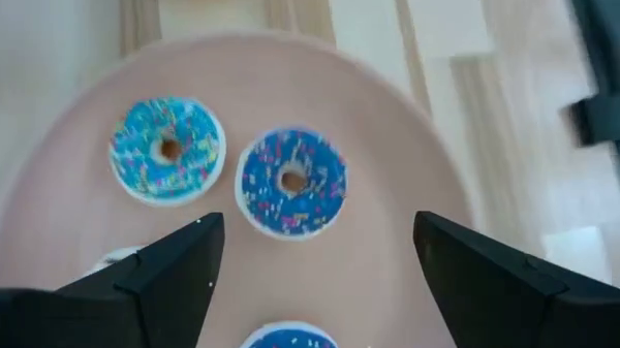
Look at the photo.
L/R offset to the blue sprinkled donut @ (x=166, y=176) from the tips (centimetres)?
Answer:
left 5.7
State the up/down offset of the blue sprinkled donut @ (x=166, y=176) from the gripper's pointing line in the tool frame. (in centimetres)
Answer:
up 1.1
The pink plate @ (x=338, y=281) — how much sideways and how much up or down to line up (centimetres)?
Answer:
right 0.9, down 3.6
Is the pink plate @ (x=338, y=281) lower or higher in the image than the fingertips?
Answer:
lower
